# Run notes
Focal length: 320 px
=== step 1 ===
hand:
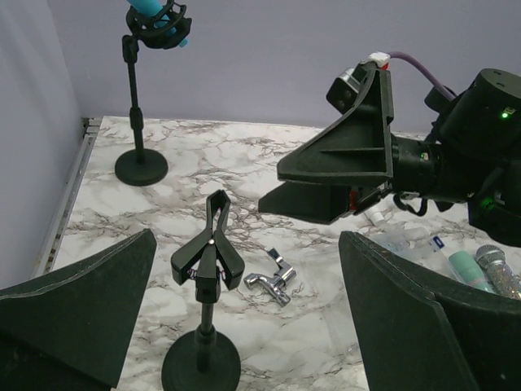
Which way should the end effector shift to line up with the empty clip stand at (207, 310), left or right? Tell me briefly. Easy: left.
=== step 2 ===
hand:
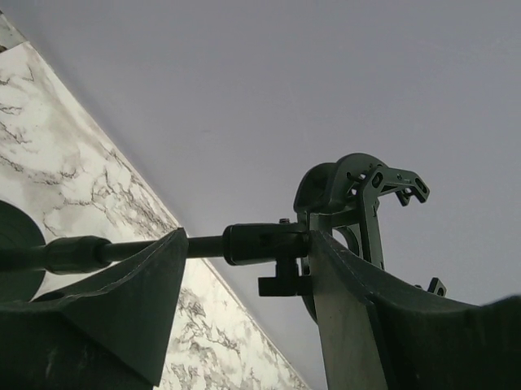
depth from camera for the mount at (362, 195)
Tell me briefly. Estimated at 6.3 in.
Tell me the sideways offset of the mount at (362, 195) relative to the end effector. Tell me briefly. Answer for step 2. 2.2 in right, more or less.
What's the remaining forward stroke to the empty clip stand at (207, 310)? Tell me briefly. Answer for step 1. Something like 1.1 in.
